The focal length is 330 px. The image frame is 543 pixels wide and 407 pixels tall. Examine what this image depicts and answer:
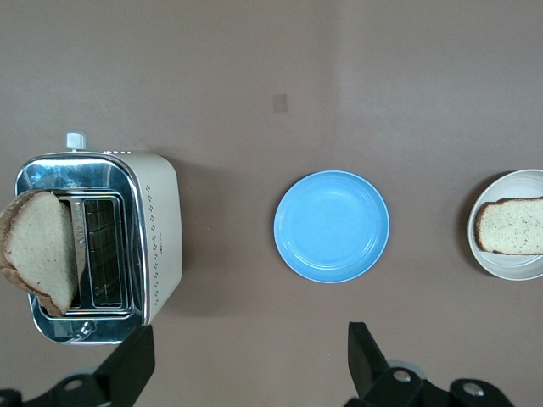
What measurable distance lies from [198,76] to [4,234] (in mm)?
356

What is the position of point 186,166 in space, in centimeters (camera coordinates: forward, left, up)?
(56.6, 15.1, 7.0)

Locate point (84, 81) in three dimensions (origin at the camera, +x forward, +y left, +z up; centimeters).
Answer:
(54.1, 31.5, 20.8)

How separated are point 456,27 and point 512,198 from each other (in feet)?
1.003

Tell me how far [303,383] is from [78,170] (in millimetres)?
545

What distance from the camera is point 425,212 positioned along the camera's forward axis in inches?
22.94

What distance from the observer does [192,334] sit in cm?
61.8

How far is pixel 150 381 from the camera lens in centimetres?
63.4

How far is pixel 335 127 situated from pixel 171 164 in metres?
0.287

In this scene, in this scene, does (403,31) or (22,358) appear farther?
(22,358)

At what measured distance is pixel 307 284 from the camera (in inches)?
23.76

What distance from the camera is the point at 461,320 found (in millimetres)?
617

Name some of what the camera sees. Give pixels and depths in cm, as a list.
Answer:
- toaster (97, 232): 41.4 cm

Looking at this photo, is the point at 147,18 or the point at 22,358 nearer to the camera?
the point at 147,18

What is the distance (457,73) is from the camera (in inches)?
21.42

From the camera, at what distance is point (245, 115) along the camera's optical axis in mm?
553

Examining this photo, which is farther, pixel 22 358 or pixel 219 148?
pixel 22 358

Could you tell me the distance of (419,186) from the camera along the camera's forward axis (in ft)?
1.887
